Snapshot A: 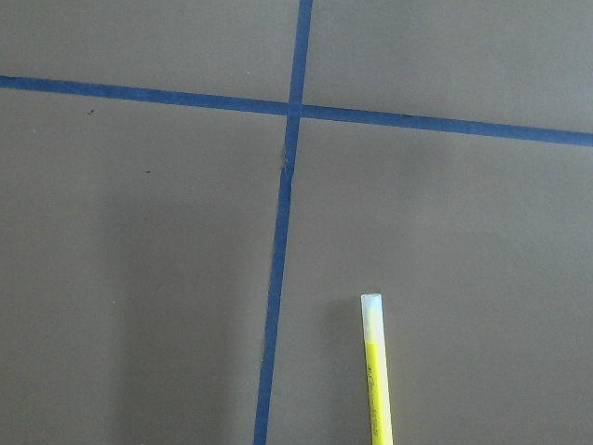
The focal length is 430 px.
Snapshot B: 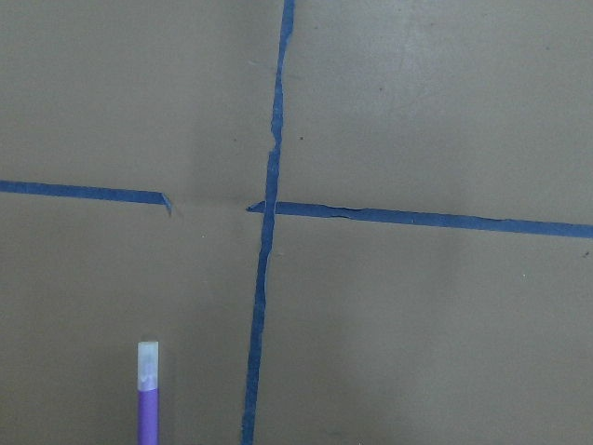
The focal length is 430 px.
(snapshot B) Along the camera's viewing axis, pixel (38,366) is 14.2 inches out.
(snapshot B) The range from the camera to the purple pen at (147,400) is 13.2 inches.
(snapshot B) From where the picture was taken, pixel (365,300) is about 13.3 inches away.
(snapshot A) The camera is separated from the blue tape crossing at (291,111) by 13.4 inches.
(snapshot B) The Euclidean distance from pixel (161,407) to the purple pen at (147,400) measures 0.7 inches.
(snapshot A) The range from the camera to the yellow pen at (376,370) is 13.2 inches.
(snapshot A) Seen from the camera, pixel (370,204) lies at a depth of 13.4 inches.
